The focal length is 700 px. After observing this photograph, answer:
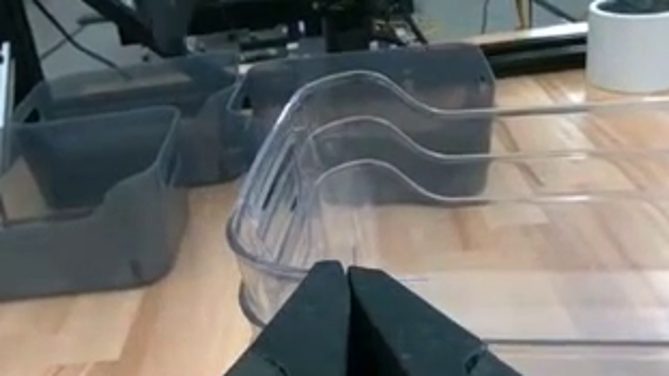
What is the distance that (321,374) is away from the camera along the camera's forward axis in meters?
0.07

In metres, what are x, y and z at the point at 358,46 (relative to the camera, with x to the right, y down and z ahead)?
(0.024, -0.152, 0.747)

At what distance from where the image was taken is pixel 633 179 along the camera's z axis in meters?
0.53

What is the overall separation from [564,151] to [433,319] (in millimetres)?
539

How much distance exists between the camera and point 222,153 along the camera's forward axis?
1.928 ft

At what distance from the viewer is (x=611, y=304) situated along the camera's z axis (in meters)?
0.40

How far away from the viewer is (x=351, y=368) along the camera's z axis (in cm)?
8.9

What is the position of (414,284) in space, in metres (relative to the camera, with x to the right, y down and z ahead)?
(0.048, 0.060, 0.438)

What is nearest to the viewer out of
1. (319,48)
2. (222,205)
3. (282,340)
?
(282,340)

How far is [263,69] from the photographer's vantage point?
61.4 cm

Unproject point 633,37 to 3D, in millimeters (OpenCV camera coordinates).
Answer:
(280, -143, 672)

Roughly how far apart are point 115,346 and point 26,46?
18.32 inches

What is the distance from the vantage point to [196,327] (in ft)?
1.37

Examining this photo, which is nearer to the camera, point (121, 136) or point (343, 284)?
point (343, 284)

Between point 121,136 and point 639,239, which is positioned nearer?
point 639,239

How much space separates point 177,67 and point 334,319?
0.63m

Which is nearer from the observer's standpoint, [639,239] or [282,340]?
[282,340]

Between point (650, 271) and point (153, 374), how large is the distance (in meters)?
0.29

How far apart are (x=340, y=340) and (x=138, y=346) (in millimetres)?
357

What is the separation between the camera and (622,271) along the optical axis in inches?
16.90

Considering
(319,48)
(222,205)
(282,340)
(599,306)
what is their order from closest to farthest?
(282,340)
(599,306)
(222,205)
(319,48)

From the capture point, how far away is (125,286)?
463 millimetres

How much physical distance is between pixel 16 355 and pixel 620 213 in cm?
40.3
